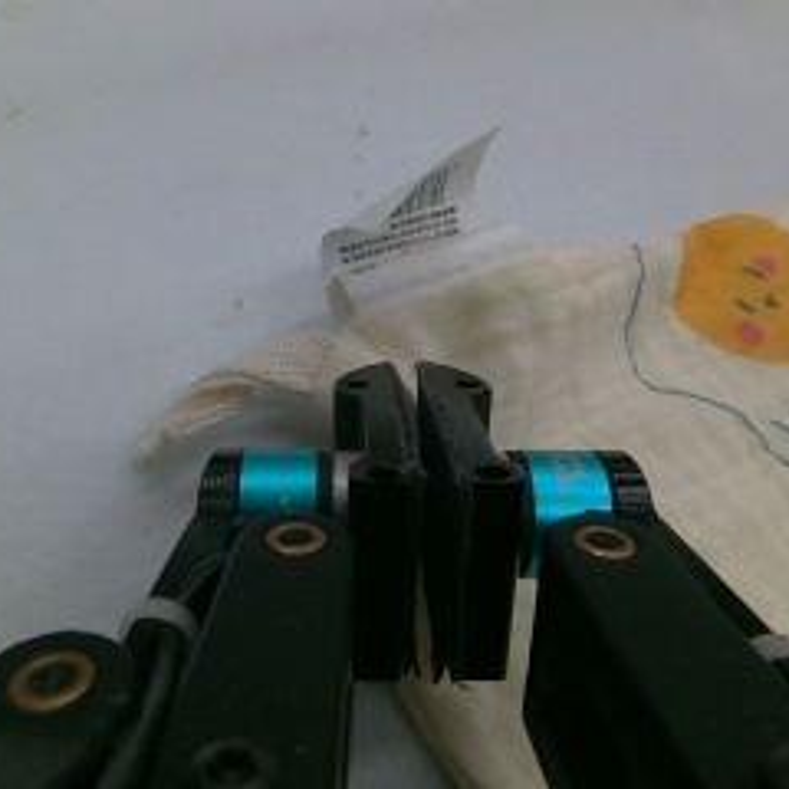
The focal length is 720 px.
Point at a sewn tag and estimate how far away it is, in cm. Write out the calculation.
Location: (415, 238)
Edges: (402, 186), (438, 278)
Size in pixels = √((438 - 402)² + (278 - 186)²) = 99 px
Actual size ≈ 1.5 cm
Depth = focal length · actual size / size in pixels = 720 · 1.5 / 99 = 10.9 cm
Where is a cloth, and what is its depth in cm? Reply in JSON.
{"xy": [787, 350], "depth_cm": 13.7}
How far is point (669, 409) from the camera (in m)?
0.127
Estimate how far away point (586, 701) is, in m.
0.066
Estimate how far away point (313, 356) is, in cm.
10.4
